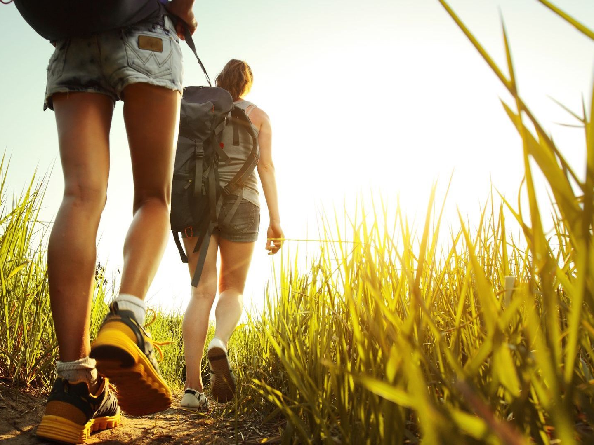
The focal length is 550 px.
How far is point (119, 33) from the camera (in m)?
1.421
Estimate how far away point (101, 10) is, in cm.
136.8
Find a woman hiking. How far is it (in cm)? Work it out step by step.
Location: (230, 249)
Edge pixels: (201, 408), (249, 66)
Span in pixels = sqrt((249 - 201)^2 + (408 - 66)^2) = 345 px
Actual span ≈ 151.9 cm
Distance = focal length * actual span / span in pixels = 550 * 151.9 / 345 = 242.2 cm
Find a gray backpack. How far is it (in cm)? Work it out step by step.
Location: (202, 165)
Edge pixels: (191, 284), (218, 88)
Span in pixels = sqrt((218 - 191)^2 + (284 - 88)^2) = 198 px
Actual span ≈ 85.4 cm
Distance = focal length * actual span / span in pixels = 550 * 85.4 / 198 = 237.2 cm
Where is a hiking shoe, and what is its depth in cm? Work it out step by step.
Location: (130, 364)
Edge pixels: (111, 305), (152, 413)
Span in pixels = sqrt((152 - 111)^2 + (413 - 305)^2) = 116 px
Actual span ≈ 25.9 cm
Distance = focal length * actual span / span in pixels = 550 * 25.9 / 116 = 122.8 cm
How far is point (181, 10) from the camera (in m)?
1.568
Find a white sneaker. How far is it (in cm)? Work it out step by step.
Location: (220, 371)
Edge pixels: (214, 338), (225, 402)
Span in pixels = sqrt((225 - 214)^2 + (402 - 338)^2) = 65 px
Actual span ≈ 24.4 cm
Distance = focal length * actual span / span in pixels = 550 * 24.4 / 65 = 206.5 cm
